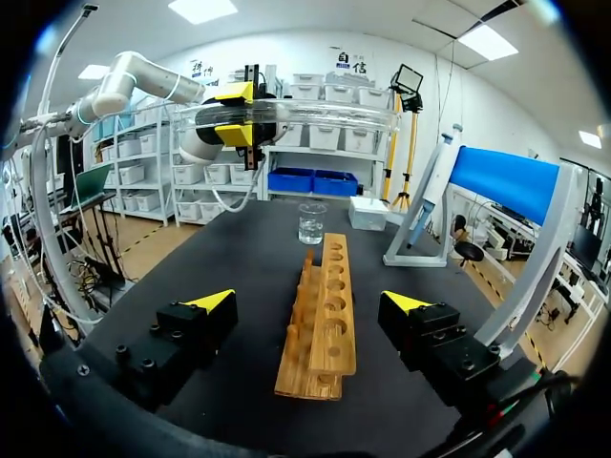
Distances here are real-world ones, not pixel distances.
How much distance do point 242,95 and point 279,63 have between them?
256.6cm

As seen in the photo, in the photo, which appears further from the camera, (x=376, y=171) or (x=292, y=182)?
(x=376, y=171)

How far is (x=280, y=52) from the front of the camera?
1.80 metres

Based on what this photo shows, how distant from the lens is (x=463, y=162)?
23.5cm

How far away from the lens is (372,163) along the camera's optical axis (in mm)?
2253

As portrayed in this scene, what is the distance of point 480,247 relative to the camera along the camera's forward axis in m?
1.91

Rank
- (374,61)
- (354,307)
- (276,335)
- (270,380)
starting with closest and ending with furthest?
1. (270,380)
2. (276,335)
3. (354,307)
4. (374,61)

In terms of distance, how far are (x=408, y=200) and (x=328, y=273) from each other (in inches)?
78.54

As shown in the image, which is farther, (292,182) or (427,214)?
(292,182)

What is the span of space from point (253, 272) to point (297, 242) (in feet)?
0.50

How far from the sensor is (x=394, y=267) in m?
0.40

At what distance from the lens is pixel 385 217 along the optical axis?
1.835ft

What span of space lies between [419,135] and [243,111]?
2.59 m

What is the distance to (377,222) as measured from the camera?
1.869 feet

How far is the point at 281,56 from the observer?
1.83 metres

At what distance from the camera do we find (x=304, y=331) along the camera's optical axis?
22.7 cm

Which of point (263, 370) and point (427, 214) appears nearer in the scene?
point (263, 370)

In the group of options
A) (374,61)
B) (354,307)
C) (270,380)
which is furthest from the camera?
(374,61)

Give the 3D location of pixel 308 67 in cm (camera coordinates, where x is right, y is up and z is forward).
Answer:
(-0.8, 186.2, 187.0)

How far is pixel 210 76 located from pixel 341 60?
5.647 feet

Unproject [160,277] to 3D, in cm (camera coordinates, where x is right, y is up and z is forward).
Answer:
(-28.6, -10.3, 30.0)

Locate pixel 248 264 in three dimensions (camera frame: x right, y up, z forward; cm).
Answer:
(-12.0, -8.1, 38.1)

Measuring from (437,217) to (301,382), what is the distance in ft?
9.50
